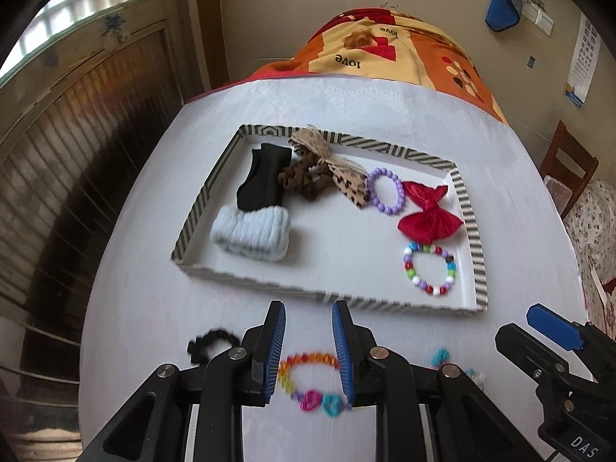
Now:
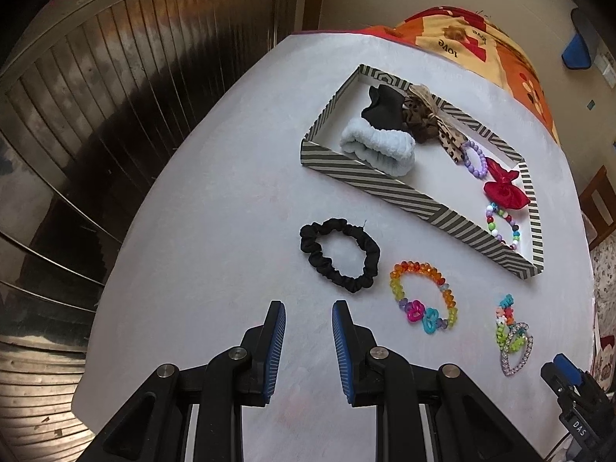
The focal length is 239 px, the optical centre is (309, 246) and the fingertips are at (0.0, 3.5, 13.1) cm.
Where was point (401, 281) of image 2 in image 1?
[291, 375]
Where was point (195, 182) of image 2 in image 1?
[110, 310]
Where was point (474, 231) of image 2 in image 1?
[370, 303]
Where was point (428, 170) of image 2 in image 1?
[319, 235]
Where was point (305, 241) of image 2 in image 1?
[193, 355]
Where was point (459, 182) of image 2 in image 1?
[364, 231]
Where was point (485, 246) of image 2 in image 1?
[396, 309]
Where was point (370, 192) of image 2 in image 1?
[250, 288]
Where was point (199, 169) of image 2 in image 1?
[112, 294]
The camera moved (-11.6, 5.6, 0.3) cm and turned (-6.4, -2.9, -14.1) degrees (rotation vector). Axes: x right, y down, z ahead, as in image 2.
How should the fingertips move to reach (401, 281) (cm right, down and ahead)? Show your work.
Same point in image 1: (291, 375)
Lens distortion: too large to triangulate
Estimated depth: about 20.6 cm
Right of the camera: about 8.4 cm
Down from the camera: about 3.3 cm
Offset = (right, down, depth) - fingertips = (8.4, 3.3, 20.6) - (0.0, 3.5, 13.1) = (8.4, -0.2, 7.5) cm
Between the fingers? no
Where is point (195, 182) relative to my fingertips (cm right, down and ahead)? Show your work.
Same point in image 1: (110, 310)
Lens distortion: too large to triangulate
Estimated depth: about 22.1 cm
Right of the camera: about -11.8 cm
Down from the camera: about -6.5 cm
Offset = (right, down, depth) - fingertips = (-11.8, -6.5, 22.1) - (0.0, 3.5, 13.1) = (-11.8, -10.0, 9.0) cm
Between the fingers? no
